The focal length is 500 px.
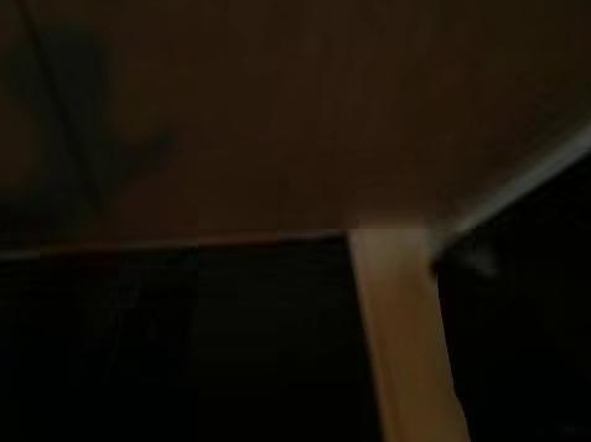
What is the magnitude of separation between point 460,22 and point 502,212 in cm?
48.8

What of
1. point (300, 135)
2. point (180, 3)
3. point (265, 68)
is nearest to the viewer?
point (180, 3)

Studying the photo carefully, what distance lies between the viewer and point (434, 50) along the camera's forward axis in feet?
1.369

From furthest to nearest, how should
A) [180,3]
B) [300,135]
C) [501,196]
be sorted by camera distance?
[501,196]
[300,135]
[180,3]

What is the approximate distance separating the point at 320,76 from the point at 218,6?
122mm

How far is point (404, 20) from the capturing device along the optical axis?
376 millimetres

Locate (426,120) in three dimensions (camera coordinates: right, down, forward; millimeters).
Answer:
(142, -109, 537)

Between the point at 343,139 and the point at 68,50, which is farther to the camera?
the point at 343,139

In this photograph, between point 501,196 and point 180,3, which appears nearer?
point 180,3

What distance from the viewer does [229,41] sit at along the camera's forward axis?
366 mm

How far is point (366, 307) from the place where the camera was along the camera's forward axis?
826 millimetres

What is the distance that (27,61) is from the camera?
1.157 feet

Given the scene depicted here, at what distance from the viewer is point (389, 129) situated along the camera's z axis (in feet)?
1.779

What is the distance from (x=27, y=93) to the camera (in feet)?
1.272

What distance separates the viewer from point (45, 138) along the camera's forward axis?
0.453 metres

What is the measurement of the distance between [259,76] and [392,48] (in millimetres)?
112

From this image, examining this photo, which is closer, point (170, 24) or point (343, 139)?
point (170, 24)

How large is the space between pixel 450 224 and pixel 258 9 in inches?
26.00

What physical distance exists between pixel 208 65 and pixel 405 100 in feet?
0.672

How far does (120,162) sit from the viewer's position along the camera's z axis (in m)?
0.520

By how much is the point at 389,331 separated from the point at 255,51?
56.7 cm

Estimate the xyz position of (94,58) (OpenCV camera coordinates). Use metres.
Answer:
(-0.150, -0.122, 0.363)

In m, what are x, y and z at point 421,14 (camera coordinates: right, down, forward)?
(0.096, -0.157, 0.371)
